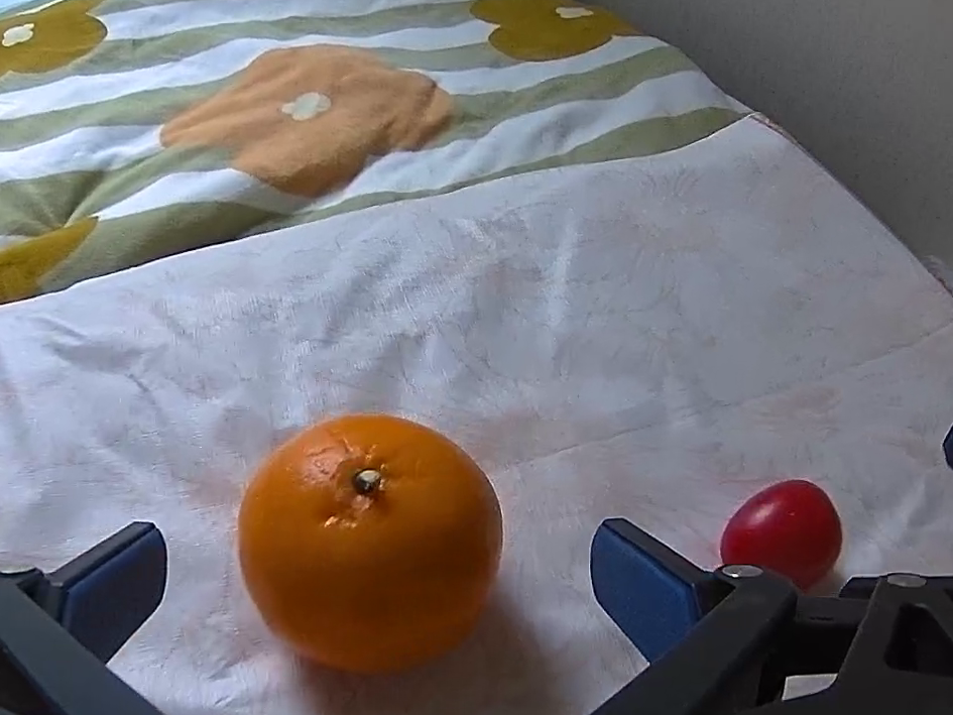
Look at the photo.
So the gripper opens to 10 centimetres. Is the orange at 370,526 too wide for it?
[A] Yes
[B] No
B
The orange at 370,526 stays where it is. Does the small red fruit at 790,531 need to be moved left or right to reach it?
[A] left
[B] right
A
